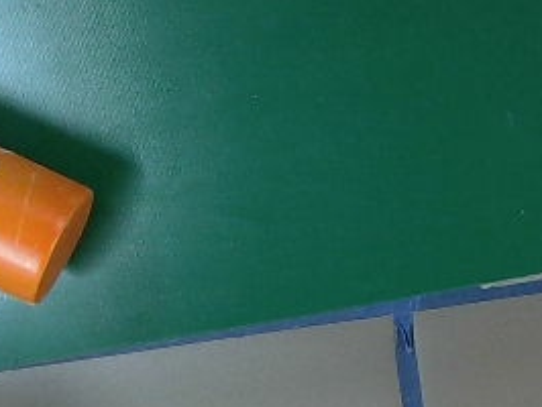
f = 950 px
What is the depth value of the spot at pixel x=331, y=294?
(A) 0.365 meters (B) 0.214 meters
(A)
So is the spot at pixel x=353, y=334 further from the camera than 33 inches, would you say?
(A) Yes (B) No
(B)
